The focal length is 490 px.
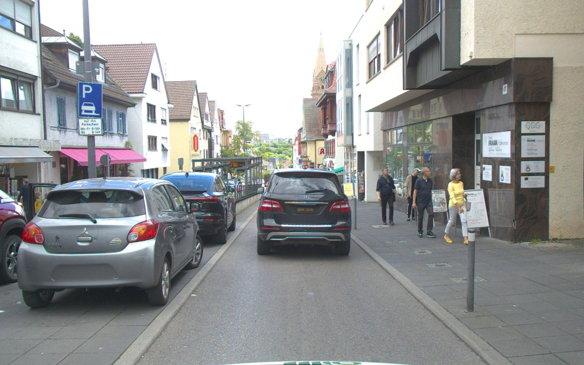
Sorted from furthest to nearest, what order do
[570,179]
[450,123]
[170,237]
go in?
[450,123] > [570,179] > [170,237]

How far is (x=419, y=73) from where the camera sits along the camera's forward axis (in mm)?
14081

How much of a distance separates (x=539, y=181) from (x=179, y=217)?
309 inches

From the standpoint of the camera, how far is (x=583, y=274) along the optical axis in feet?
22.9

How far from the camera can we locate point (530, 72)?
10.0m

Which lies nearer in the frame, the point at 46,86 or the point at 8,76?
the point at 8,76

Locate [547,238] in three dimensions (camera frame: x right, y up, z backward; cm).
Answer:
(526, -117, -1031)

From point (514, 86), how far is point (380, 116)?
1624 cm

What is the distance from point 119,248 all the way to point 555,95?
9081 mm

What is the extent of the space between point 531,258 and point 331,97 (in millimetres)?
37161

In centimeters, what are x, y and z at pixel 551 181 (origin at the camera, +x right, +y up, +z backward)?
(532, -4, -1026)

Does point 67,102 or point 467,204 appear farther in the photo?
point 67,102

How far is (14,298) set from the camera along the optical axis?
6.13 meters

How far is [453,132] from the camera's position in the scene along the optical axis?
14.0 m

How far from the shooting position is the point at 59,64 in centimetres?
2770

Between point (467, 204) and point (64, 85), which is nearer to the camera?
point (467, 204)

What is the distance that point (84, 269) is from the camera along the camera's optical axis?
5.39 meters

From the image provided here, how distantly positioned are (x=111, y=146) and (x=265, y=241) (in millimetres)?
27688

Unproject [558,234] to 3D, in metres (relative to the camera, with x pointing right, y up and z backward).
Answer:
(5.52, -1.11, -10.35)

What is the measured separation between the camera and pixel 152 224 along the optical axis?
5.65m

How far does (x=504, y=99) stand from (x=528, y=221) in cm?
251

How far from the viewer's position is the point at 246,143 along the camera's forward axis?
4618cm

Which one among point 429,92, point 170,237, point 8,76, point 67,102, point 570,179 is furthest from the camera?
point 67,102
